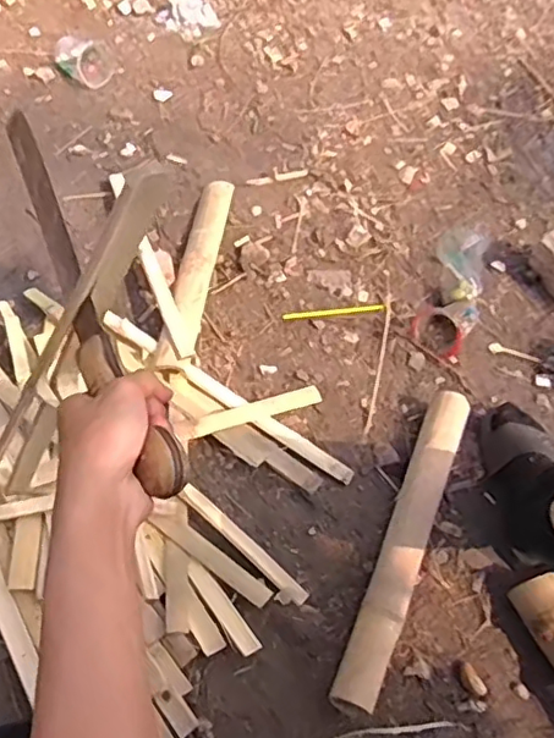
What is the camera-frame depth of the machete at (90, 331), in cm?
51.5
